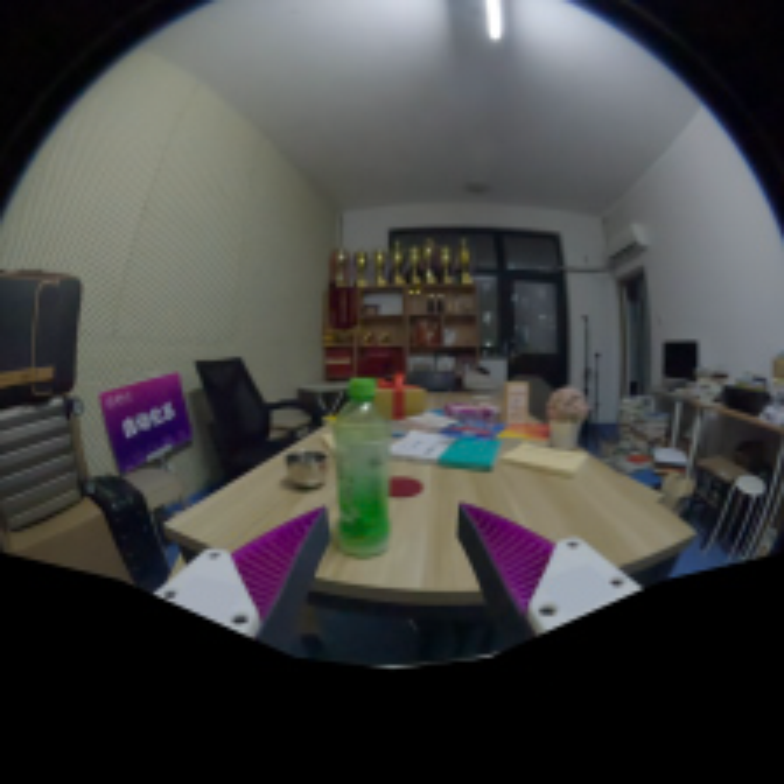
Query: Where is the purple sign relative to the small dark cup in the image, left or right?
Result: Left.
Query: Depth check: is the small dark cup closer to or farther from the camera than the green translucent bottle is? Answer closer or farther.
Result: Farther.
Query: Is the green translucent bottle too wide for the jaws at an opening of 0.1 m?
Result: No.
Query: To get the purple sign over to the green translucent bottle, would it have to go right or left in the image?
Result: Right.
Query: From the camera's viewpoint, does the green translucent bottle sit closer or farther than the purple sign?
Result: Closer.
